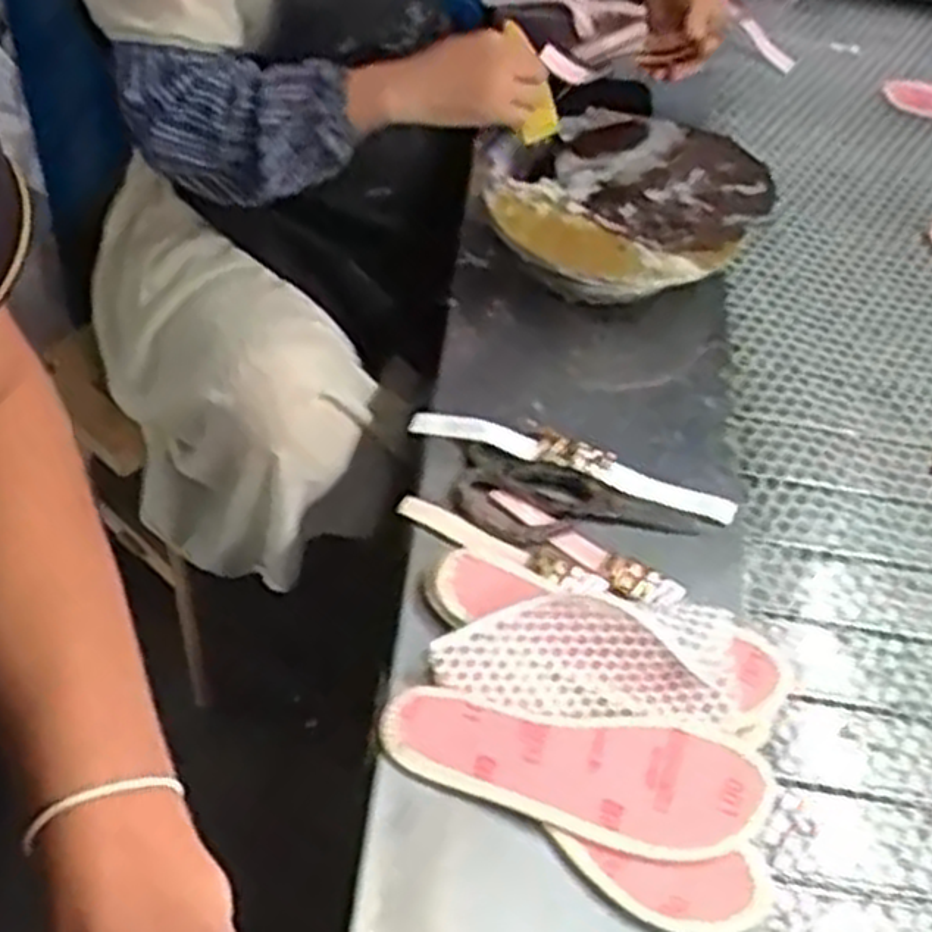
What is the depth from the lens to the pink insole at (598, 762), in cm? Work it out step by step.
Edge pixels: (378, 740), (770, 805)
Actual size parallel to the image plane: about 25.4 cm
Apparent size = sqrt((770 - 378)^2 + (805 - 740)^2) = 397 px
Focal length: about 1080 px
Depth = focal length * actual size / apparent size = 1080 * 25.4 / 397 = 69.1 cm
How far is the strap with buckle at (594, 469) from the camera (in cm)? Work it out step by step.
Edge pixels: (415, 413), (737, 509)
Actual size parallel to the image plane: about 26.4 cm
Apparent size = sqrt((737 - 415)^2 + (509 - 413)^2) = 336 px
Depth = focal length * actual size / apparent size = 1080 * 26.4 / 336 = 84.9 cm
